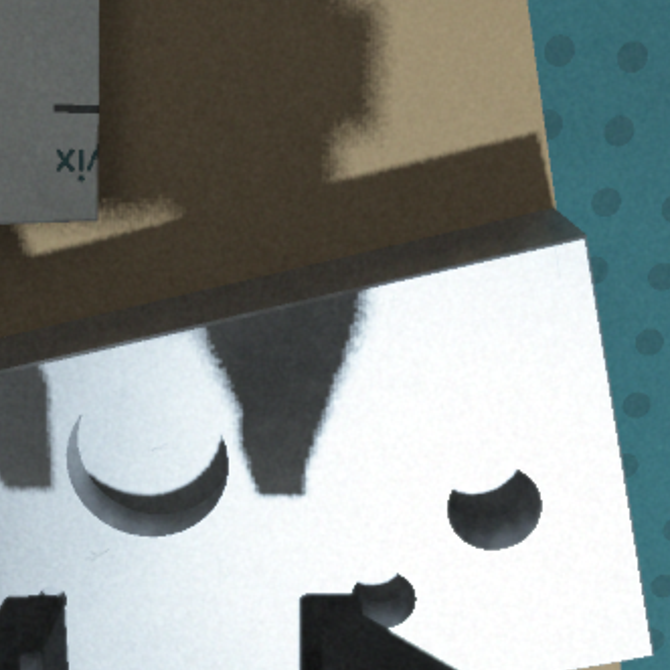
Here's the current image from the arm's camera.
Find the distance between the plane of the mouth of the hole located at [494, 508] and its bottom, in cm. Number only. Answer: 1.1
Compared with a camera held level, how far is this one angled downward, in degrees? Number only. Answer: 74
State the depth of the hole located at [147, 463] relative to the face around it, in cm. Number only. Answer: 0.8
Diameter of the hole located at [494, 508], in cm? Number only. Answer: 1.5
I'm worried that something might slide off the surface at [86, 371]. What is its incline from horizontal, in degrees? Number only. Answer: 0
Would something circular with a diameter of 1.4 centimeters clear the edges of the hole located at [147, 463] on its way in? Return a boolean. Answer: true
